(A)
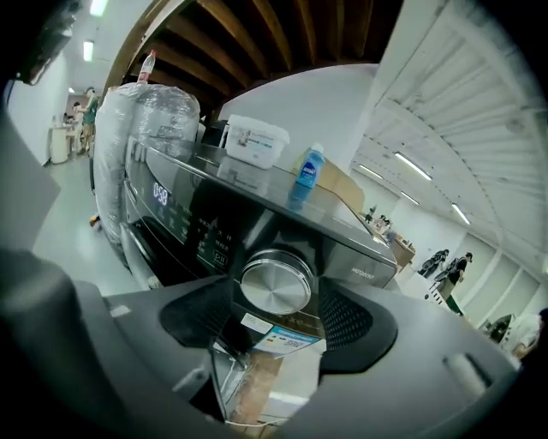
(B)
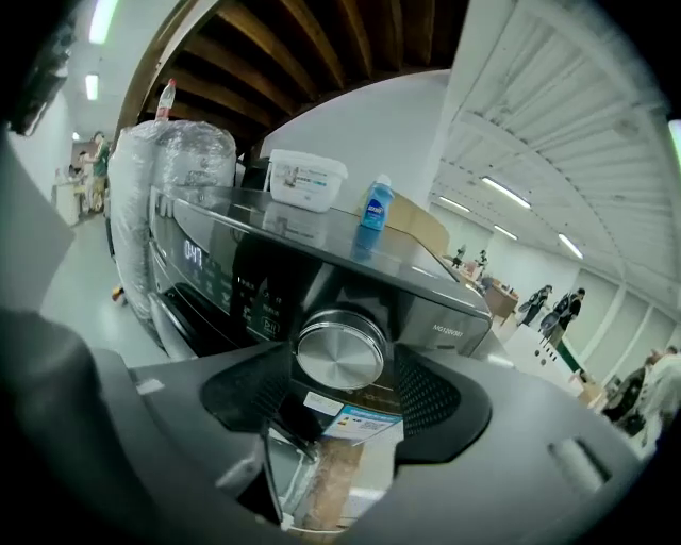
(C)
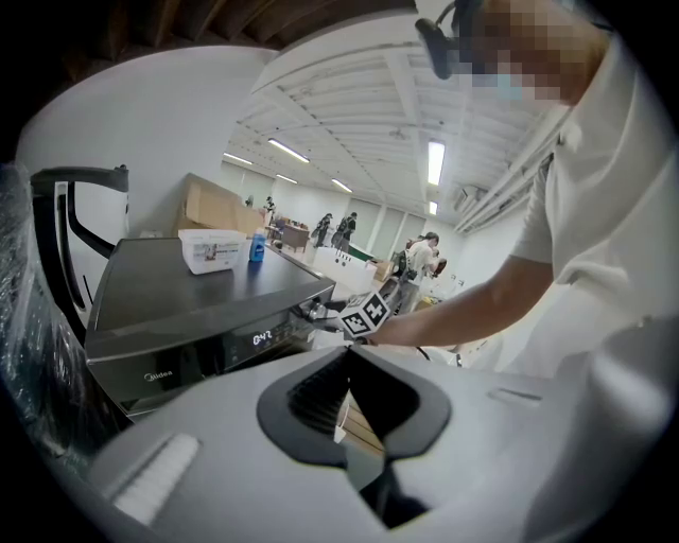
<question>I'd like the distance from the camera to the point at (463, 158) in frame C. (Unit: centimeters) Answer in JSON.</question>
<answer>{"value_cm": 172.9}</answer>
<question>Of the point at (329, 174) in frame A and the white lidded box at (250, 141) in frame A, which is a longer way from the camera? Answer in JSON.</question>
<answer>{"value": "point at (329, 174) in frame A"}</answer>
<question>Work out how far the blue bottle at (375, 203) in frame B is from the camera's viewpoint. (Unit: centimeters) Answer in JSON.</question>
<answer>{"value_cm": 31.1}</answer>
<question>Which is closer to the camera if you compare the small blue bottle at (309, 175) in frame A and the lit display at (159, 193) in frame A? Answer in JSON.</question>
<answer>{"value": "lit display"}</answer>
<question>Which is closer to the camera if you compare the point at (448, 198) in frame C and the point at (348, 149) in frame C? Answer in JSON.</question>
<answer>{"value": "point at (348, 149) in frame C"}</answer>
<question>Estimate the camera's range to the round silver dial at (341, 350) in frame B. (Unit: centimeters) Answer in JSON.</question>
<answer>{"value_cm": 9.4}</answer>
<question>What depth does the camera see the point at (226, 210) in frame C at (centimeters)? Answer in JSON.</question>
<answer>{"value_cm": 82.5}</answer>
